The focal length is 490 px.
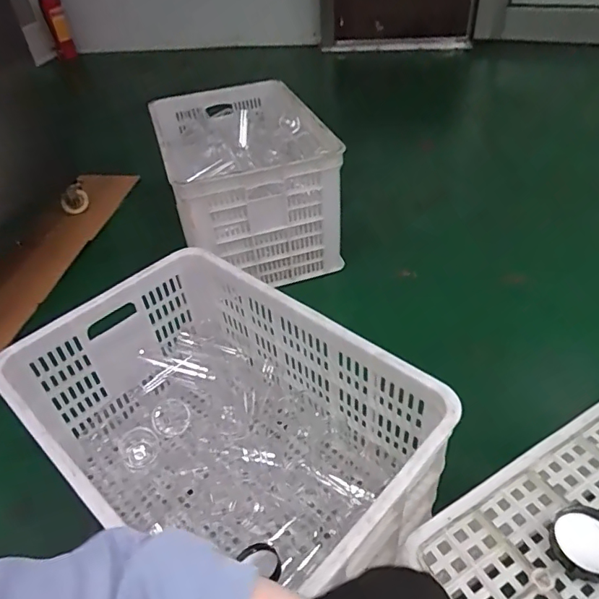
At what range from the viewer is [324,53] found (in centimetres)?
257.4

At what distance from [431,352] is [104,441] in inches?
62.13

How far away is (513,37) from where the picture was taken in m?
2.301

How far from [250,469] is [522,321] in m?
1.568

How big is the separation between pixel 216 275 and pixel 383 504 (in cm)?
53.0

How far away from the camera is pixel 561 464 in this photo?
0.537 m

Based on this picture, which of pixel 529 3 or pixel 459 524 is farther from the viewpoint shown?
pixel 529 3

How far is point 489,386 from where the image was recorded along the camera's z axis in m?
2.149

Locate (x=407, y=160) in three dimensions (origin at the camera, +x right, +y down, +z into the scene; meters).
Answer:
(0.424, -0.542, 1.942)

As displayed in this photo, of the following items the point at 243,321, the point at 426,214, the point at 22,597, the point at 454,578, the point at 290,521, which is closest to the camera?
the point at 22,597

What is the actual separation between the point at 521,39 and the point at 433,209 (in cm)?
108.6

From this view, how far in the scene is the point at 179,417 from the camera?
990mm

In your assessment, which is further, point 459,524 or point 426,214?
point 426,214

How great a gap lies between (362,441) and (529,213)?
4.958 feet

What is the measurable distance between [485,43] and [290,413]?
2171 mm

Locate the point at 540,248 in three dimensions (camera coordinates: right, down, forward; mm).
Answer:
(961, -204, 1976)

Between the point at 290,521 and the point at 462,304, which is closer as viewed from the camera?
the point at 290,521

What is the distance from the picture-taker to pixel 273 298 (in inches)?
32.70

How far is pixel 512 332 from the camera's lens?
2074mm

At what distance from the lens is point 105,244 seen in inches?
59.88

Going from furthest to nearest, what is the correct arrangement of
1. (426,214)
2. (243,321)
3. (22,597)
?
(426,214) > (243,321) > (22,597)

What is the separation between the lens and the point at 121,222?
5.089 ft

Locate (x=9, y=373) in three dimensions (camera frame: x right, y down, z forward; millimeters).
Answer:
(-451, 116, 762)
